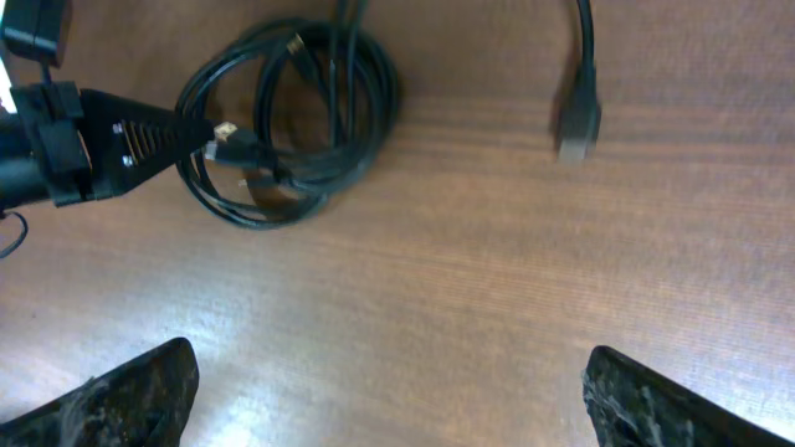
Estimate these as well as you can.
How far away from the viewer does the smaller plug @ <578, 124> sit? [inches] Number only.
8.8
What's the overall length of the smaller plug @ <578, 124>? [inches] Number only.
2.1
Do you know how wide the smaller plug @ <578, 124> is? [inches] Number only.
0.8
